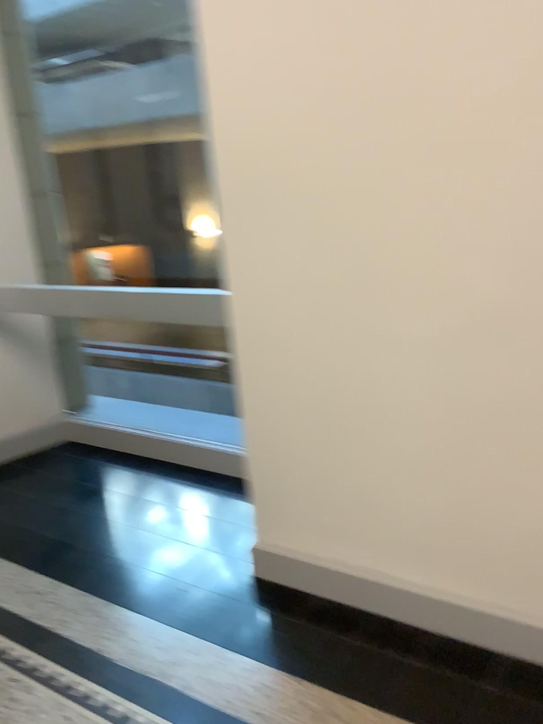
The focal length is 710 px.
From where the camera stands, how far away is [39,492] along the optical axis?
3.34 m

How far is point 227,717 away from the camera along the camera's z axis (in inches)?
74.9

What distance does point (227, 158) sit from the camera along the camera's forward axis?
2110mm

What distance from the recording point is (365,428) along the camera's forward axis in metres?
2.12

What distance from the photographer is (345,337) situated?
2.07 meters

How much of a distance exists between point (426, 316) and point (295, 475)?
721 millimetres

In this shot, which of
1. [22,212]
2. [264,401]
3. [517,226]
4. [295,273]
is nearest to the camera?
[517,226]

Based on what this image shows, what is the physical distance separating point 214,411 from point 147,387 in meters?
0.48

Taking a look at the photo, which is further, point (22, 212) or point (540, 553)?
point (22, 212)

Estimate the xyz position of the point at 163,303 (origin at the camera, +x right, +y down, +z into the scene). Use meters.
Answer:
(-0.42, -0.23, 2.74)

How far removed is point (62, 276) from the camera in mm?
3972

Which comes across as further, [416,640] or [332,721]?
[416,640]

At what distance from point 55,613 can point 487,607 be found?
139cm

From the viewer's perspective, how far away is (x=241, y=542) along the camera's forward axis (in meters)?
2.72

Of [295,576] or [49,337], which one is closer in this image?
[295,576]

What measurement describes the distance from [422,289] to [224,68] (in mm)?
856

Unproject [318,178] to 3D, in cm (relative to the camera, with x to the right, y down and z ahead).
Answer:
(13, -51, 198)

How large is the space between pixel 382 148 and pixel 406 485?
0.95m

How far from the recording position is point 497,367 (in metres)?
1.84

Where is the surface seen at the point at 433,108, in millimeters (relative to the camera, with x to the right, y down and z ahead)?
(395, -621, 1745)

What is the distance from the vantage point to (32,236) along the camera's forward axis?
12.1 feet

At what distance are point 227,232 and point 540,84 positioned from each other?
99 centimetres

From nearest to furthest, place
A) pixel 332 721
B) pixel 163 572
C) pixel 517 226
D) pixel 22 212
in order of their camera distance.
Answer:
pixel 517 226 → pixel 332 721 → pixel 163 572 → pixel 22 212
